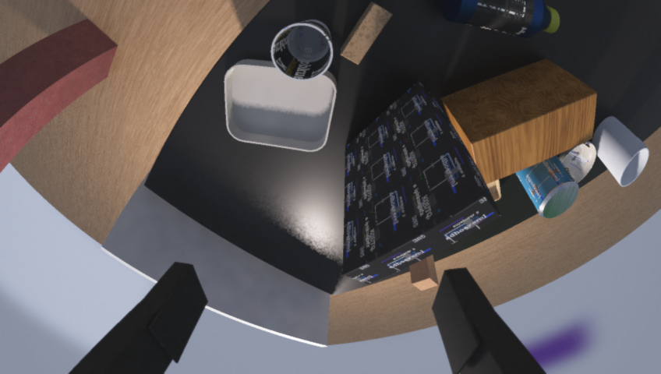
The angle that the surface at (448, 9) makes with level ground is 90°.
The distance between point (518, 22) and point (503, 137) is 114 millimetres.
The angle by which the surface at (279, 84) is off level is 0°.
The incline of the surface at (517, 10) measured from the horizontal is 6°.
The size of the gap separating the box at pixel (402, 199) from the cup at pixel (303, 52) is 98 millimetres.
